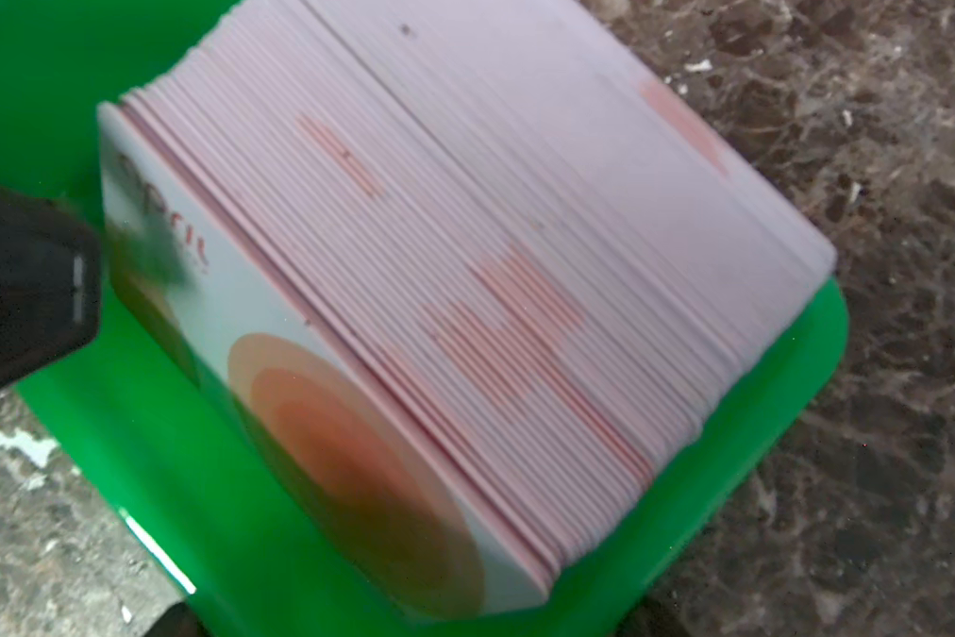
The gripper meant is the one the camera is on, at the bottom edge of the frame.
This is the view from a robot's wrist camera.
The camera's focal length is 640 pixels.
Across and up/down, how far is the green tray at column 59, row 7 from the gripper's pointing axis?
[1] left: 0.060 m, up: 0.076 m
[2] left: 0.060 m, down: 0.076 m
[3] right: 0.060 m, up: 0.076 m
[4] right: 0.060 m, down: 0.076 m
1
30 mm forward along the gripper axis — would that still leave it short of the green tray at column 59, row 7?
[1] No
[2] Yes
2
